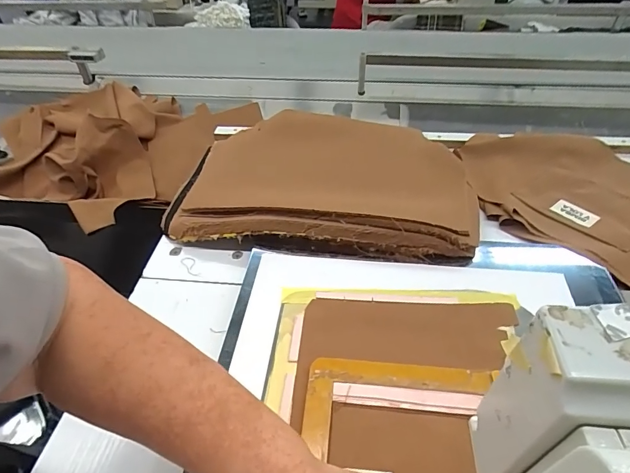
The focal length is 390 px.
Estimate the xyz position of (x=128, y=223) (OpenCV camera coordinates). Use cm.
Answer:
(-35.7, -2.5, 75.2)

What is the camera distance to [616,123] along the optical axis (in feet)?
2.891

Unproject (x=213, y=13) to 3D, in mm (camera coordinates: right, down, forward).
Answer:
(-368, -807, 1421)

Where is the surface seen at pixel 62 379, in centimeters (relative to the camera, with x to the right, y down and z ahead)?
(-16.9, 9.6, 26.3)

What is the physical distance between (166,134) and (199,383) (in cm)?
81.4

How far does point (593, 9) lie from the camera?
1113 mm

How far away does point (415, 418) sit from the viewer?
1.209 feet

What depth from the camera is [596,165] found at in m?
0.659

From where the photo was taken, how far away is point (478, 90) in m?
0.948

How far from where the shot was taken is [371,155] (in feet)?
2.079

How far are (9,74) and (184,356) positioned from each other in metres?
1.148

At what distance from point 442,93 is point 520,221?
50.1cm

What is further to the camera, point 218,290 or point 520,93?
point 520,93

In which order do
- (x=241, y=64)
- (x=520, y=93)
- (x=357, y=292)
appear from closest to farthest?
(x=357, y=292) < (x=520, y=93) < (x=241, y=64)

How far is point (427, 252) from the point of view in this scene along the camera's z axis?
1.649 ft

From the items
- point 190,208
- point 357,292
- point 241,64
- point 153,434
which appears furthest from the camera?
point 241,64

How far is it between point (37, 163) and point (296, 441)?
958mm

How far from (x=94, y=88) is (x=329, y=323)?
0.940 meters

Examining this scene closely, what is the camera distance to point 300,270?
524 millimetres

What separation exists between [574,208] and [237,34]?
3.358ft

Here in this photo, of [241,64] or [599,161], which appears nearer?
[599,161]

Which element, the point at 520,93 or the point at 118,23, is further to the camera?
the point at 118,23

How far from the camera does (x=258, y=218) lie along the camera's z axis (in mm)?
540
